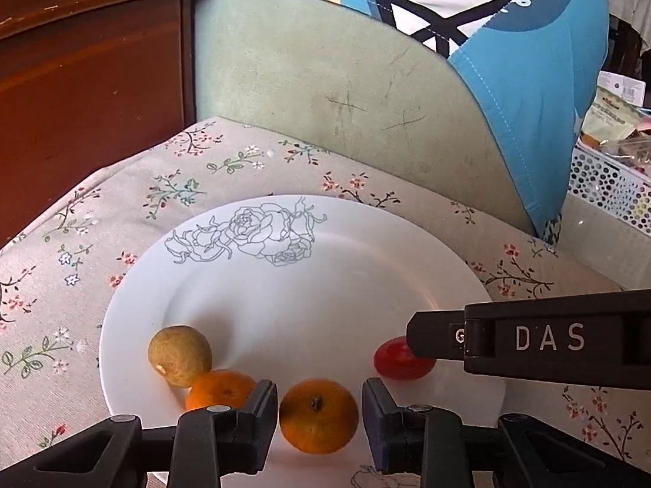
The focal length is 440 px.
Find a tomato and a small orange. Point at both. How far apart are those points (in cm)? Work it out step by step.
Tomato: at (402, 359), depth ~ 19.2 cm
Small orange: at (219, 390), depth ~ 16.6 cm
Difference in the image plane ~ 7.7 cm
Depth difference = 19.2 - 16.6 = 2.6 cm
Distance = sqrt(difference in the image plane**2 + depth difference**2) = sqrt(7.7**2 + 2.6**2) = 8.1 cm
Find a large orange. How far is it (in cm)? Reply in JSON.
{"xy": [320, 423], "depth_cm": 15.3}
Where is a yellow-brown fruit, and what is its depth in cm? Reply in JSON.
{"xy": [179, 362], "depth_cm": 17.9}
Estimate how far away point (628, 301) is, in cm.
6.8
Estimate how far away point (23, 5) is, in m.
0.169
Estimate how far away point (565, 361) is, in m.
0.083
